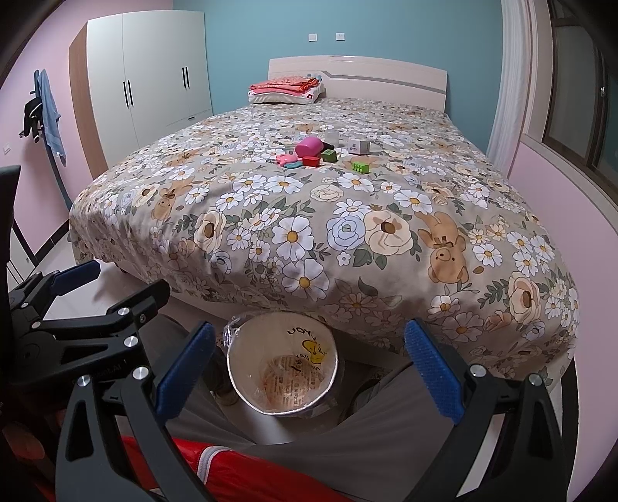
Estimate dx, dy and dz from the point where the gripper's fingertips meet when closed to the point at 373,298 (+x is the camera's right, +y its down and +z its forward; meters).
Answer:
(0.093, 0.028, 0.224)

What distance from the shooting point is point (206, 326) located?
102mm

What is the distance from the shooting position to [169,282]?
573 mm

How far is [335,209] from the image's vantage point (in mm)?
401

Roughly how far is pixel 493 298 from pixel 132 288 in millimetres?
1403

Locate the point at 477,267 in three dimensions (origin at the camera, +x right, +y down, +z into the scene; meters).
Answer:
(0.270, 0.016, 0.318)

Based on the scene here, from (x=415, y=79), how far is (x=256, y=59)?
167.6 centimetres

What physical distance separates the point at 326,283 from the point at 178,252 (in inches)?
12.93

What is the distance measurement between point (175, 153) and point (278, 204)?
707 mm

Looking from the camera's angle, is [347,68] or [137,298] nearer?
[137,298]

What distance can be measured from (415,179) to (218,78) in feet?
9.584

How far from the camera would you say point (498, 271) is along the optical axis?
12.03 inches

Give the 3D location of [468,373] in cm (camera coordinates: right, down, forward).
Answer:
(5.6, 4.2, 6.3)

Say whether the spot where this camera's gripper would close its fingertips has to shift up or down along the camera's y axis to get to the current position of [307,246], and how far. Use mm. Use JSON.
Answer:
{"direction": "up", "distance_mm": 53}

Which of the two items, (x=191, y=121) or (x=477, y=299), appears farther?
(x=191, y=121)

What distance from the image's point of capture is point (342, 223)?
379 mm

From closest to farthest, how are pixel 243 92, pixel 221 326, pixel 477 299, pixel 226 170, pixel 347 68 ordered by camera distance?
1. pixel 477 299
2. pixel 226 170
3. pixel 221 326
4. pixel 347 68
5. pixel 243 92

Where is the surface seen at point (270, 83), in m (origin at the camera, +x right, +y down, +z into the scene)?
(-0.369, -1.548, 1.679)

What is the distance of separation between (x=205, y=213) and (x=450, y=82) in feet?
7.737

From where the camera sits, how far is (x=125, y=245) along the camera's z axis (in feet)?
1.738

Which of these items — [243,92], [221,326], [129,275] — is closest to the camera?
[221,326]

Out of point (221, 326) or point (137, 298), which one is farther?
point (221, 326)

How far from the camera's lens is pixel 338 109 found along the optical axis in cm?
142.7

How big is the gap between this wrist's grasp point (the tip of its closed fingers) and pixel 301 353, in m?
0.592

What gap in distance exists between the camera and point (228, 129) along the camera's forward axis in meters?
1.053

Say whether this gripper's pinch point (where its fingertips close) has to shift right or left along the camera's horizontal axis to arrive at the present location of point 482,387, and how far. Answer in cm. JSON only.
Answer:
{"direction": "right", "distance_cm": 5.6}

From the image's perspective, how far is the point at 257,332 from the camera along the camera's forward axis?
555mm
